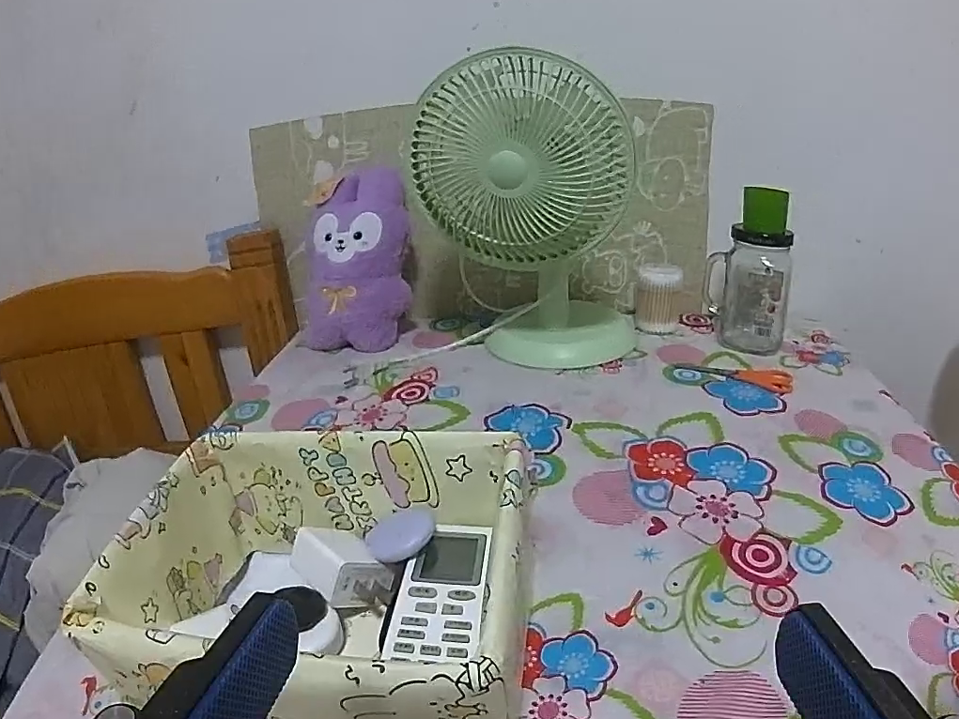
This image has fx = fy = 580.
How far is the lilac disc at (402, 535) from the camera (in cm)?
31.4
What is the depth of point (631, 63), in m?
0.587
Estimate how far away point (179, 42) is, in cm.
53.9
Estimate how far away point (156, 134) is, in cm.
60.5
